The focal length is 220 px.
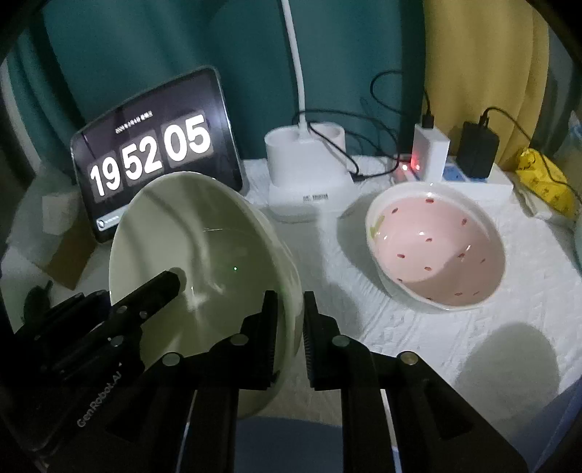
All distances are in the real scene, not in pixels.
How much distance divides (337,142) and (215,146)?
14.1 cm

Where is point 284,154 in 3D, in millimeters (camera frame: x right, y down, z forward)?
(-4, -90, 231)

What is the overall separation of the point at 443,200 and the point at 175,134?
0.303m

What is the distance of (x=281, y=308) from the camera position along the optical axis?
10.2 centimetres

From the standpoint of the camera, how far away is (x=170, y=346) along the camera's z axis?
0.125 m

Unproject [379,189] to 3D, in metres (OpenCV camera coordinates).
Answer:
(0.113, -0.060, 0.257)

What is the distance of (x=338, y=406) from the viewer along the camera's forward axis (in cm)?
12.1

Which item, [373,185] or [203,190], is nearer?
[203,190]

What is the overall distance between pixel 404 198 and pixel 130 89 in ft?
1.313

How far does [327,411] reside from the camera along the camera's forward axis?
0.395ft

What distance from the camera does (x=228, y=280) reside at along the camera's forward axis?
0.481 ft

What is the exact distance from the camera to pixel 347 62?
0.197 metres

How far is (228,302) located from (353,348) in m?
0.099

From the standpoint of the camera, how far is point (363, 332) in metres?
0.155

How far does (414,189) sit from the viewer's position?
17.6 cm

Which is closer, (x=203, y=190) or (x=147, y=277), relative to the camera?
(x=203, y=190)

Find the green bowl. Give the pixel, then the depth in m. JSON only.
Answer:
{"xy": [204, 262], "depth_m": 0.147}

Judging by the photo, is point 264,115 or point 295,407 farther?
point 264,115
